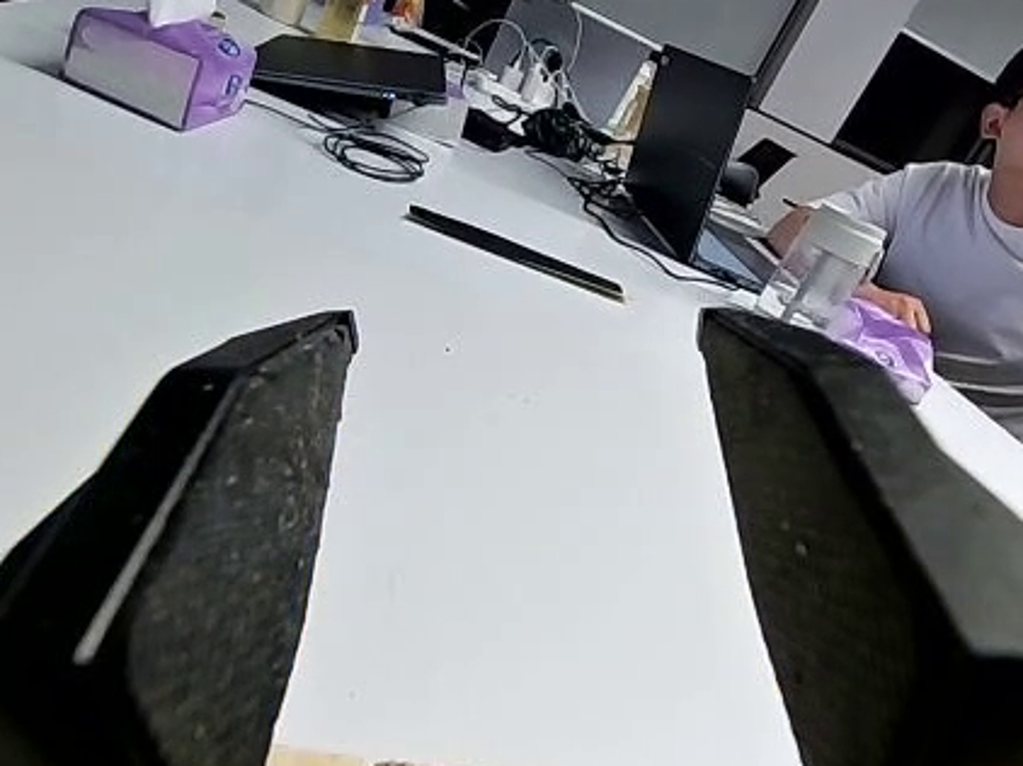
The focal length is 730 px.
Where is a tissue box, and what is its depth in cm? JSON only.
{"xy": [183, 76], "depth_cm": 52.9}
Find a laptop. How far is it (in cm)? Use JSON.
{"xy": [694, 112], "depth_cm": 94.1}
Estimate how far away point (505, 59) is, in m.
1.461
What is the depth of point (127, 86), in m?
0.531
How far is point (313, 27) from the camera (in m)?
1.098
